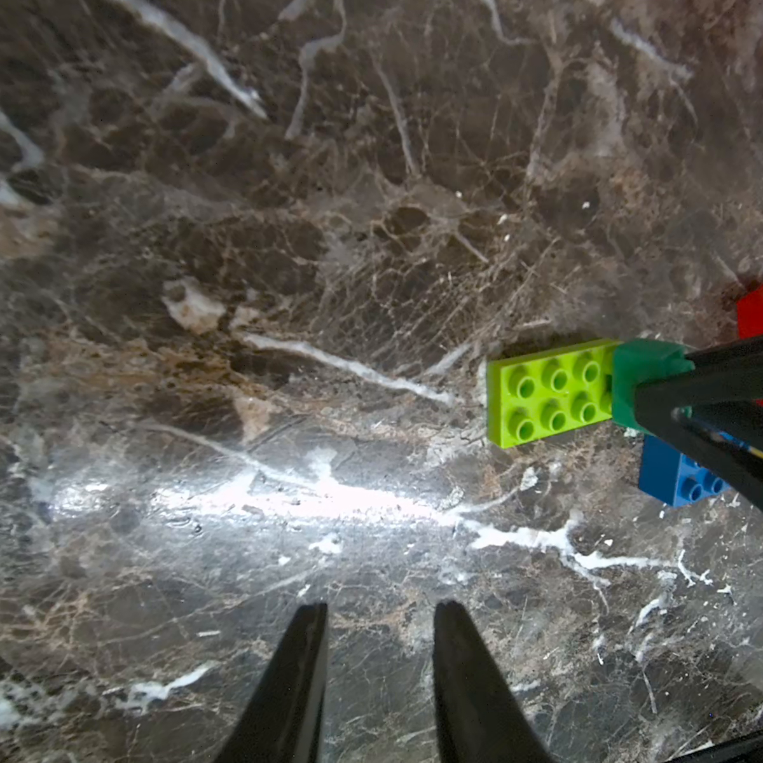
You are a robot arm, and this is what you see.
Excluding the object nearer the right edge of the view, which one remains, the long lime-green studded plastic brick at (547, 390) or the blue brick at (674, 481)?
the long lime-green studded plastic brick
If this photo were rotated 90 degrees counterclockwise, would the blue brick at (674, 481) be above or below the long lime-green studded plastic brick at (547, 390)?
above
